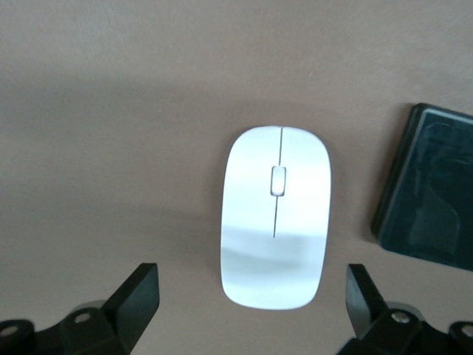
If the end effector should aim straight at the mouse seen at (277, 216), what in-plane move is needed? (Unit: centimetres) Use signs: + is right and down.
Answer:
(1.2, -3.6)
